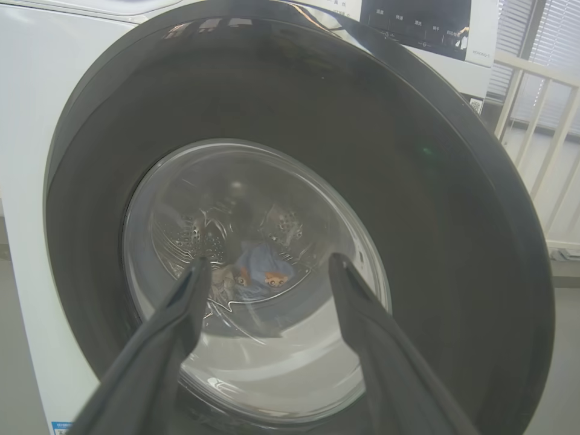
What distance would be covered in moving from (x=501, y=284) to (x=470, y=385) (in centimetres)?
7.9

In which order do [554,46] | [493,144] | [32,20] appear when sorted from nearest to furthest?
1. [493,144]
2. [32,20]
3. [554,46]

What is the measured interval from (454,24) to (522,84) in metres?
1.228

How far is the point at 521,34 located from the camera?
116.2 centimetres

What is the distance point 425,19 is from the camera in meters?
0.351

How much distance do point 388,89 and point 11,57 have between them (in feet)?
1.180

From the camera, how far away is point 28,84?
0.276 m

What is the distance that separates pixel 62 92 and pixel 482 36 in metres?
0.503

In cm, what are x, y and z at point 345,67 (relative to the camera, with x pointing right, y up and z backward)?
(3.1, 8.4, -16.3)

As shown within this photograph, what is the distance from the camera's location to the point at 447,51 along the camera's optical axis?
1.198 ft

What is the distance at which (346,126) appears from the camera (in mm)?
173

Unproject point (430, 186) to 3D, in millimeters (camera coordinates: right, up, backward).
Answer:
(78, 17, -166)

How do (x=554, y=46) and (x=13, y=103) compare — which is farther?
(x=554, y=46)

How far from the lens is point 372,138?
0.167 metres

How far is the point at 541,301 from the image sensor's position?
0.165 meters

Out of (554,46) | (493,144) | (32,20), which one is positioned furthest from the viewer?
(554,46)

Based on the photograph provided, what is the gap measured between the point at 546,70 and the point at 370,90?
1601 mm

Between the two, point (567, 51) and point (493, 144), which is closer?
point (493, 144)

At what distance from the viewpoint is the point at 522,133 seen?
1336mm

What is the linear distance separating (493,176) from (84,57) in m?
0.363

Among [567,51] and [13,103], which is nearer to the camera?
[13,103]

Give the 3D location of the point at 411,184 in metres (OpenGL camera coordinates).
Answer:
(0.069, 0.019, -0.169)

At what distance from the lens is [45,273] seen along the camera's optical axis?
0.349 metres
